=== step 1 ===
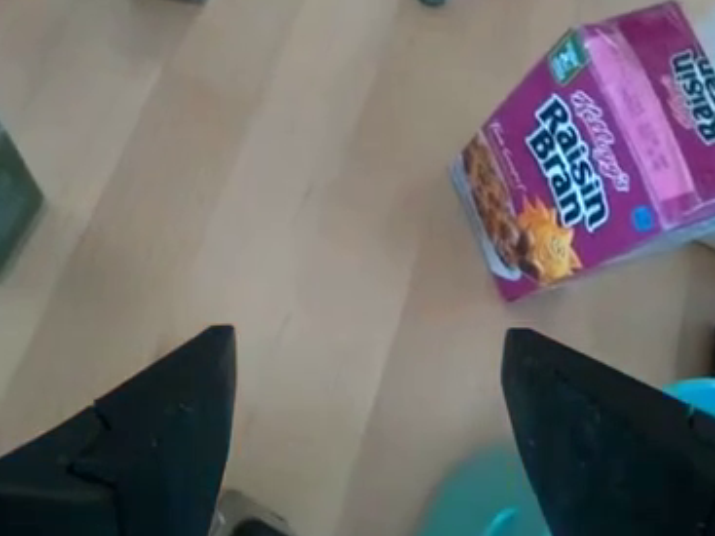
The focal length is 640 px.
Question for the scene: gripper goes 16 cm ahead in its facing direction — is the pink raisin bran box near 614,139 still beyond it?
no
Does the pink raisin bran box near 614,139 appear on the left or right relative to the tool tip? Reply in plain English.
The pink raisin bran box near 614,139? right.
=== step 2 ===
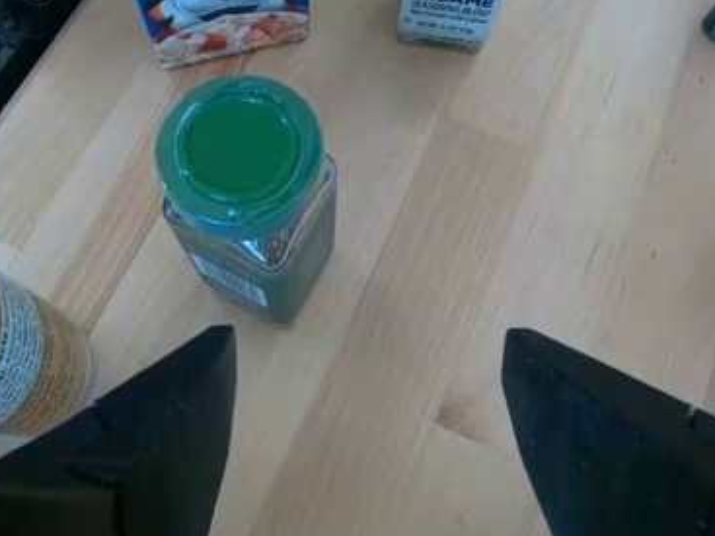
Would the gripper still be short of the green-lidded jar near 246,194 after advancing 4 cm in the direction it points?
yes
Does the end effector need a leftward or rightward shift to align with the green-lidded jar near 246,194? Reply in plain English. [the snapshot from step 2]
Looks like left.
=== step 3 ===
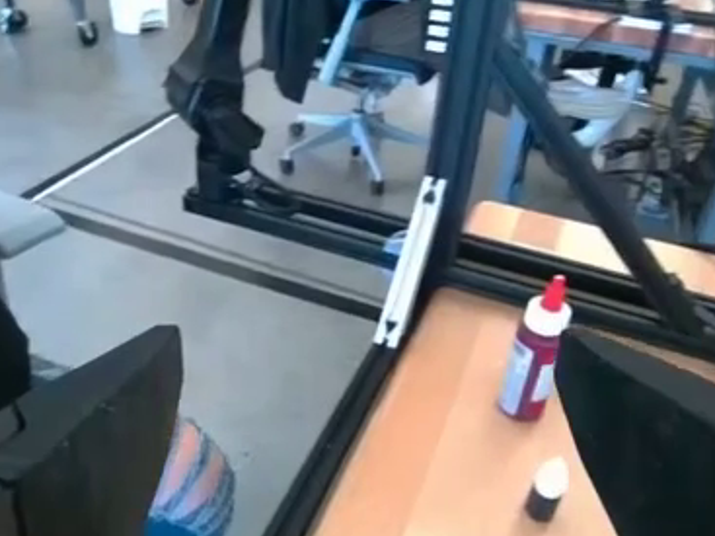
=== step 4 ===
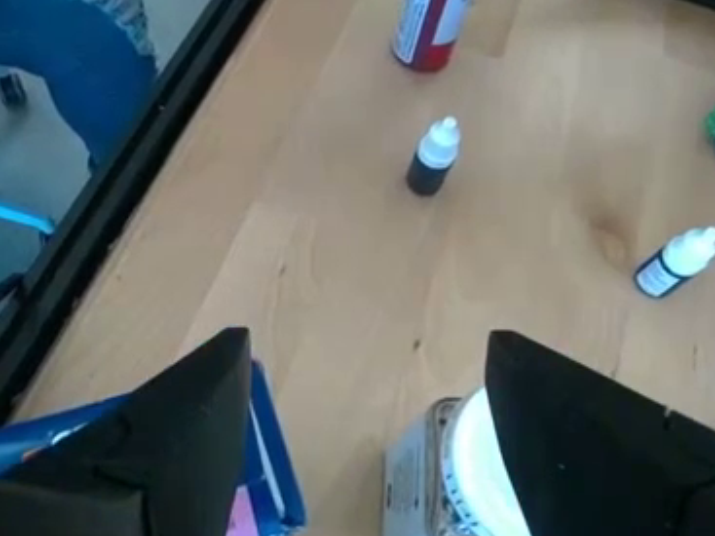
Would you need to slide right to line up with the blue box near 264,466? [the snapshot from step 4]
no
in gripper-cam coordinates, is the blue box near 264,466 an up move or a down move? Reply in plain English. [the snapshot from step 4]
That's a move down.
